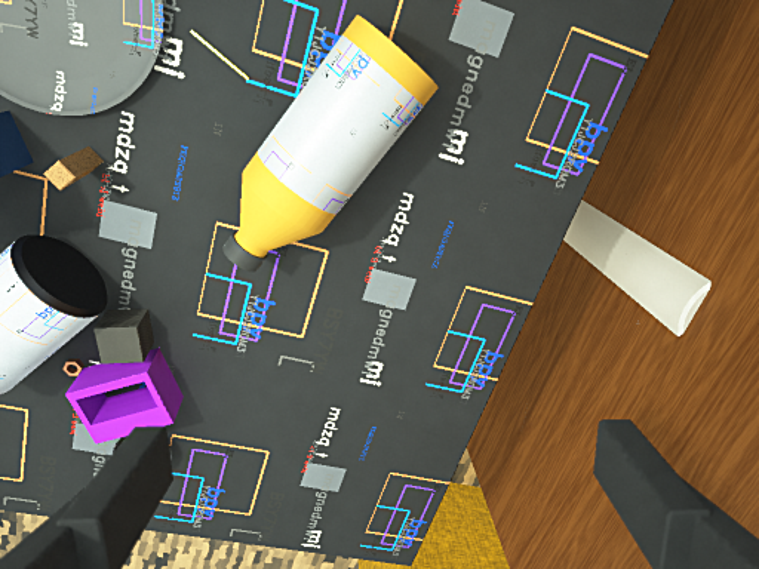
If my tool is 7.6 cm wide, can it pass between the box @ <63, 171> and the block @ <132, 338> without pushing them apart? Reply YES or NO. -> YES.
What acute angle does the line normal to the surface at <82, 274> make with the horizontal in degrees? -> 0 degrees.
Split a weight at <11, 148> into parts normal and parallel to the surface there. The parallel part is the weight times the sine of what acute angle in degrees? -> 90 degrees.
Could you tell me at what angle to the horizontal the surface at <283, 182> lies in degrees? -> 19 degrees.
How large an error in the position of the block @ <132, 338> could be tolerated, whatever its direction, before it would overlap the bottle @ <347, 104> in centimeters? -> 9.7 cm.
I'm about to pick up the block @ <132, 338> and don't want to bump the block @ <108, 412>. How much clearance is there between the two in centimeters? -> 0.6 cm.
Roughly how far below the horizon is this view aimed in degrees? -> 65 degrees.
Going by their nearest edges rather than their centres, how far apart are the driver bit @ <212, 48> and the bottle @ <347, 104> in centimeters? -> 4.0 cm.
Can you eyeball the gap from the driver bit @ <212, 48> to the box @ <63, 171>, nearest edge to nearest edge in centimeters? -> 11.0 cm.
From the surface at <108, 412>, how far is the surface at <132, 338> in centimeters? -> 8.1 cm.
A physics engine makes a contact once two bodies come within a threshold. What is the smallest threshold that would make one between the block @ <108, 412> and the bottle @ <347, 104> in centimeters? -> 12.3 cm.
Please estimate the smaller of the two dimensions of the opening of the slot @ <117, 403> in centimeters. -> 2.6 cm.
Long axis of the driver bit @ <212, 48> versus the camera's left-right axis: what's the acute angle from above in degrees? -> 41 degrees.
